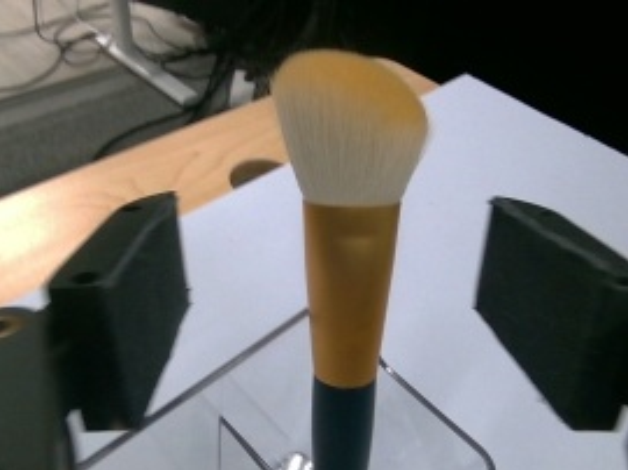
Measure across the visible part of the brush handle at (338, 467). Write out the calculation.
True size ≈ 1.4 cm
Endpoints: (315, 467), (366, 467)
Size in pixels = 366 - 315 = 51 px
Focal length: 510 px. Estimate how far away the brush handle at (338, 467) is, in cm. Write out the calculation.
Depth = focal length · true size / size in pixels = 510 · 1.4 / 51 = 14.0 cm
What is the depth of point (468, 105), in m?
0.45
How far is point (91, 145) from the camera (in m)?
1.41
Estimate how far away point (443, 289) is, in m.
0.29
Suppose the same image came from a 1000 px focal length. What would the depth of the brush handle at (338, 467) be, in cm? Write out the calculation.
Depth = focal length · true size / size in pixels = 1000 · 1.4 / 51 = 27.5 cm
